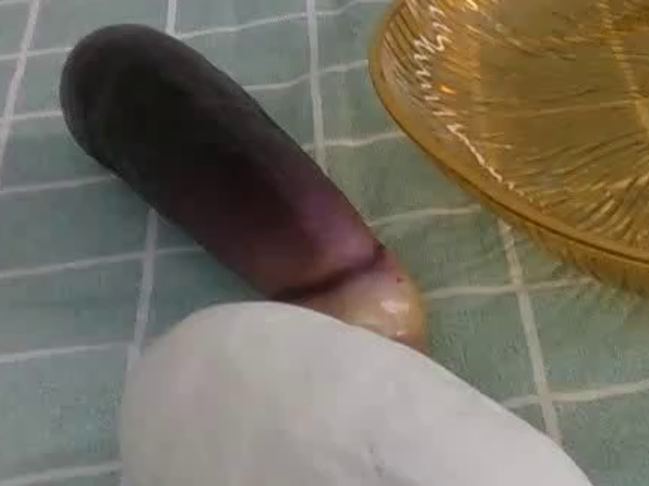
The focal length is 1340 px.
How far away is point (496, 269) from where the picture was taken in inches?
13.53

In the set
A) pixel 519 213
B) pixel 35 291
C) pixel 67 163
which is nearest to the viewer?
pixel 519 213

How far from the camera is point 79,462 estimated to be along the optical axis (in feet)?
1.029

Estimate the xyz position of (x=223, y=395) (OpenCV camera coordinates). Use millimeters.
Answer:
(-19, 28, 252)

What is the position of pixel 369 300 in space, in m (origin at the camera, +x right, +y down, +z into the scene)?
(0.010, 0.013, 0.308)

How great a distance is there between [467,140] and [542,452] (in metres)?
0.163

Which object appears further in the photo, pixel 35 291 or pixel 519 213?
pixel 35 291

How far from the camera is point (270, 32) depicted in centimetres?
45.9

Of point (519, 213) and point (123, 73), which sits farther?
point (123, 73)

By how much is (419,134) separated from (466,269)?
38mm

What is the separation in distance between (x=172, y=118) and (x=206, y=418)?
0.117 meters

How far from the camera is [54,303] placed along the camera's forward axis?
362 mm

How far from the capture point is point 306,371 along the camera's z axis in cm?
24.6

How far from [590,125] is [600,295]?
7.8 centimetres

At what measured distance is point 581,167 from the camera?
0.374m

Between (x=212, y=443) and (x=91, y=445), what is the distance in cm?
7.9

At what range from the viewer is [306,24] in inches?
18.14

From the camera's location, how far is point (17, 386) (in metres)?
0.339

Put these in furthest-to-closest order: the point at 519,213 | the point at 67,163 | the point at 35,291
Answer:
the point at 67,163 → the point at 35,291 → the point at 519,213

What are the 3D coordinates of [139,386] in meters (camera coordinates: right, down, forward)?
(-0.036, 0.029, 0.272)

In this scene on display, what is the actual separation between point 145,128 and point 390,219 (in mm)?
68

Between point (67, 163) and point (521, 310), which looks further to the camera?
point (67, 163)

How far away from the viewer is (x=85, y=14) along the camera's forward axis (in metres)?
0.486
